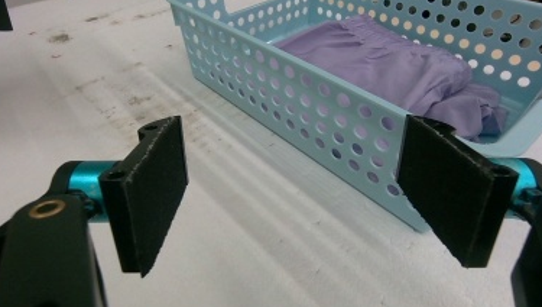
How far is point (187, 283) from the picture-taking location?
0.591ft

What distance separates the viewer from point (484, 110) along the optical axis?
0.238 metres

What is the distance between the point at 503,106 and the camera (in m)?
0.292

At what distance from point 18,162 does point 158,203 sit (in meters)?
0.242

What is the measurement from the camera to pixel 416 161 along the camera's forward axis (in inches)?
3.94

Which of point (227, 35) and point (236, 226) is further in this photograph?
point (227, 35)

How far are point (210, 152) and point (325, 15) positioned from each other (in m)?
0.258

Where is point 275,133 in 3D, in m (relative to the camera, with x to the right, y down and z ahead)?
(0.004, -0.017, 0.271)

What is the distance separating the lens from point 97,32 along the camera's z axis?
1.420 feet

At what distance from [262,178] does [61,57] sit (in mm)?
323

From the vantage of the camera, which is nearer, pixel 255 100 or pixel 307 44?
pixel 255 100

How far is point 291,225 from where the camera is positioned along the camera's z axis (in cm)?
20.7

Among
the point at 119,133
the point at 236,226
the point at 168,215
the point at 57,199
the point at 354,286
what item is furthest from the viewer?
the point at 119,133

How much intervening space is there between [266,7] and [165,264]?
0.299m

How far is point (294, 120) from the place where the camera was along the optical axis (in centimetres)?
23.7

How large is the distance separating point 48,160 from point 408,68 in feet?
1.023

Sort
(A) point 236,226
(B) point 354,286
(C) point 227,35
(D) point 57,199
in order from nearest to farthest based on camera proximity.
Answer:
(D) point 57,199 → (B) point 354,286 → (A) point 236,226 → (C) point 227,35

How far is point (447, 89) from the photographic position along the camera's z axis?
26.2 cm

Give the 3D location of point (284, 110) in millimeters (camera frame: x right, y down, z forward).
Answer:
(10, -32, 240)

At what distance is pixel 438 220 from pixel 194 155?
198 mm

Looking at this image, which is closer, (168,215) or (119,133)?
(168,215)

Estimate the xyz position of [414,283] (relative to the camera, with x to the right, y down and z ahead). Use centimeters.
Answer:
(8.1, 7.4, 17.9)

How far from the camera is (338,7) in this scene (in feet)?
1.259
